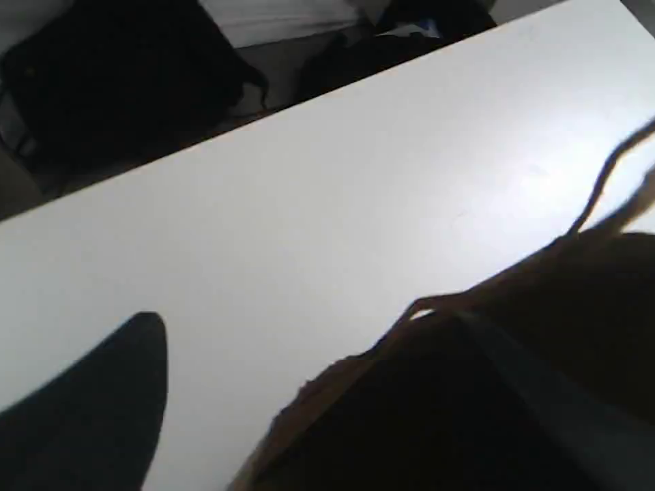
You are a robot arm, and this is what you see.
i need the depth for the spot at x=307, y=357 About 43.5 centimetres.
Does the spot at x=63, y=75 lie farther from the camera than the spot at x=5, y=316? Yes.
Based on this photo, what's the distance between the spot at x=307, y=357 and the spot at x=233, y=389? About 5.6 centimetres.
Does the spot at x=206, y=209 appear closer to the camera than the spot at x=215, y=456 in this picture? No.
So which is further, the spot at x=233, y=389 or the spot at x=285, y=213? The spot at x=285, y=213.
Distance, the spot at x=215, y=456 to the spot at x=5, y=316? About 16.1 centimetres.
